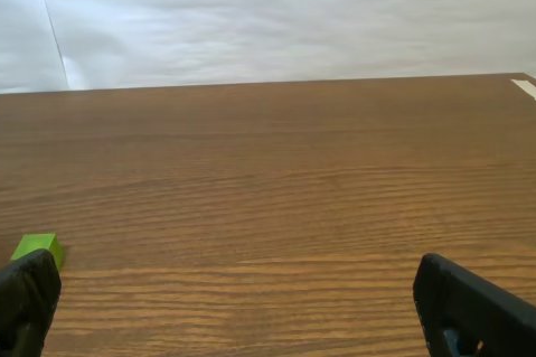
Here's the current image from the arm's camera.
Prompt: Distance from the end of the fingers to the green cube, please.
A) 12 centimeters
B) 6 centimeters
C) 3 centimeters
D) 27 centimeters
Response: D

